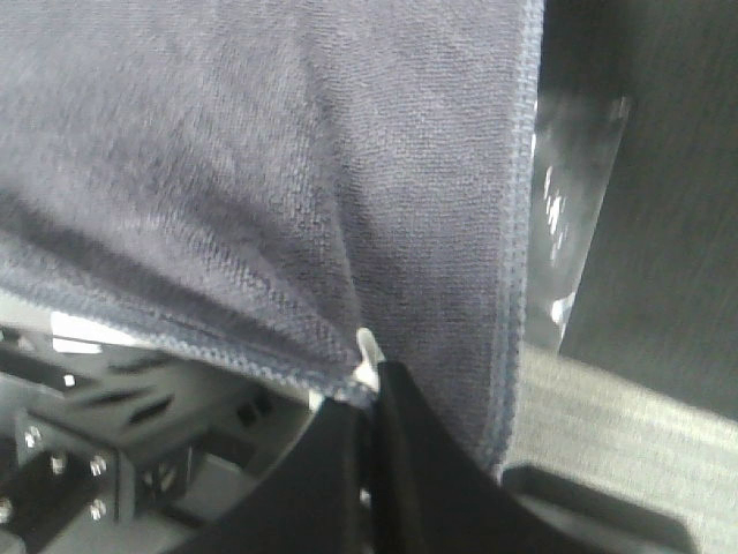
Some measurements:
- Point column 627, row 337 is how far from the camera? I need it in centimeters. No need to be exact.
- 27 cm, roughly.
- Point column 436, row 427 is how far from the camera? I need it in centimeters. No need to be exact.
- 9 cm, roughly.
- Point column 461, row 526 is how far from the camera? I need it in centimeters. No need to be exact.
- 6 cm, roughly.
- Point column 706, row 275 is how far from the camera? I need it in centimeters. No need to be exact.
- 25 cm, roughly.
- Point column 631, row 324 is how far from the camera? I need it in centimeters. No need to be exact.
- 26 cm, roughly.
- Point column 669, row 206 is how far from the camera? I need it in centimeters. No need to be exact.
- 24 cm, roughly.
